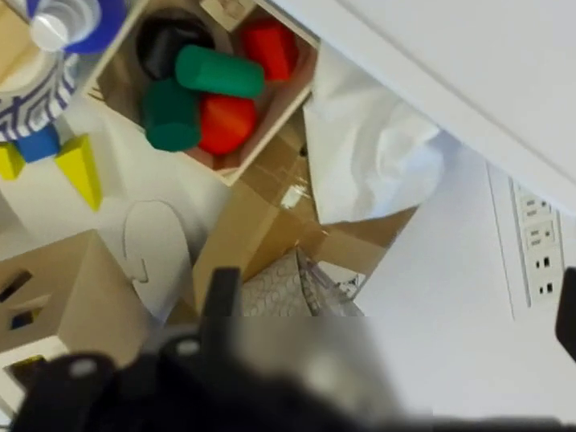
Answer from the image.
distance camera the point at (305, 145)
46.7 cm
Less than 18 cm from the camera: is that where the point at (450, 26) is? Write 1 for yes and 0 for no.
0
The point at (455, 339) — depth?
64.9 cm
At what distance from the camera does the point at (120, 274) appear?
55.1 cm
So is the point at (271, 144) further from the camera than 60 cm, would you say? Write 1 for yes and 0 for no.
0
